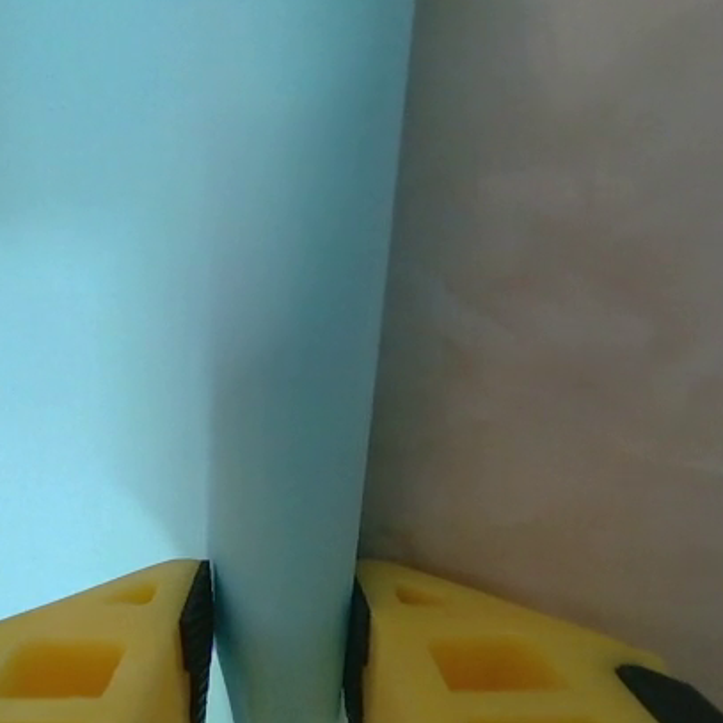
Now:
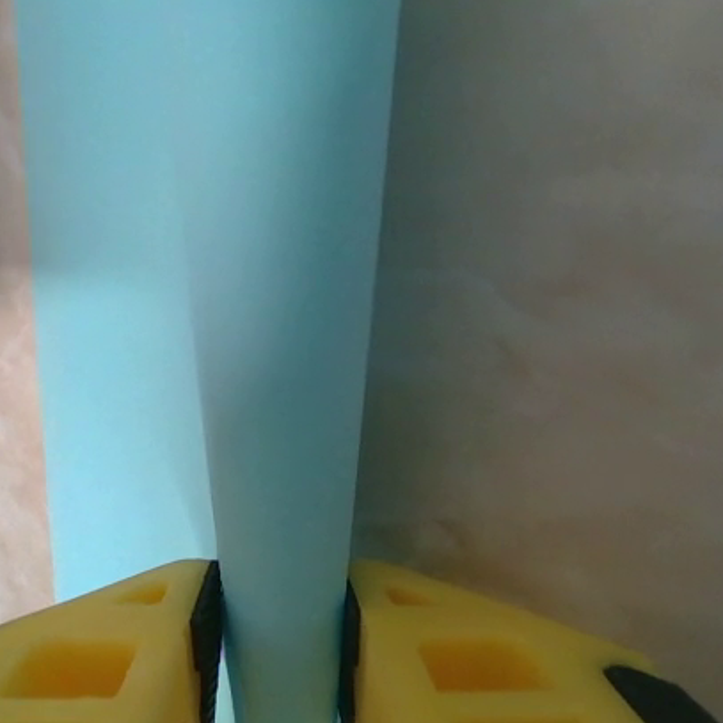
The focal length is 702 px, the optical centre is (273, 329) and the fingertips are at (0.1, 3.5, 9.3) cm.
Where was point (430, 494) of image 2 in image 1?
[380, 500]
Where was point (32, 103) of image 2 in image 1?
out of view
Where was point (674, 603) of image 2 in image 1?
[628, 606]
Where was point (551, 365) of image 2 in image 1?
[501, 363]
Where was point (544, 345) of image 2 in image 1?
[494, 343]
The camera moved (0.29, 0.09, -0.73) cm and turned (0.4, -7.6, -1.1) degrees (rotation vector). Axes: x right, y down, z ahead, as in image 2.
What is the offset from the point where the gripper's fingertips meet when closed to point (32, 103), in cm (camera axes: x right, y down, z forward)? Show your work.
Match in image 1: out of view, so can't triangulate
Depth: about 13.0 cm
Right of the camera = (x - centre x) * depth / focal length = (32 - 273) * 13.0 / 702 = -4.5 cm
Down from the camera = (y - centre y) * depth / focal length = (103 - 329) * 13.0 / 702 = -4.2 cm
From the fingertips = (right, down, depth) - fingertips = (-4.5, -4.2, 13.0) - (0.1, 3.5, 9.3) = (-4.6, -7.7, 3.7) cm
Between the fingers? no
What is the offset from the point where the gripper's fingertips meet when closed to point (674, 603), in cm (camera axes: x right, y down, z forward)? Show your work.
Match in image 1: (628, 606)
Lens distortion: small
Corrected for the turn = (628, 606) rotated by (-0.4, 7.6, 1.1) degrees = (749, 643)
Shift in x = 749 - 674 = 75 px
Pixels from centre = 749 - 273 = 476 px
Depth = (focal length * move right - pixels from centre * move ahead) / shift = (702 * 0.29 - 476 * (-0.73)) / 75 = (203.58 - (-347.48)) / 75 = 551.06 / 75 = 7.3 cm
Right of the camera = (x - centre x) * depth / focal length = (674 - 273) * 7.3 / 702 = 4.2 cm
Down from the camera = (y - centre y) * depth / focal length = (603 - 329) * 7.3 / 702 = 2.8 cm
From the fingertips = (right, down, depth) - fingertips = (4.2, 2.8, 7.3) - (0.1, 3.5, 9.3) = (4.1, -0.7, -2.0) cm
Between the fingers? maybe
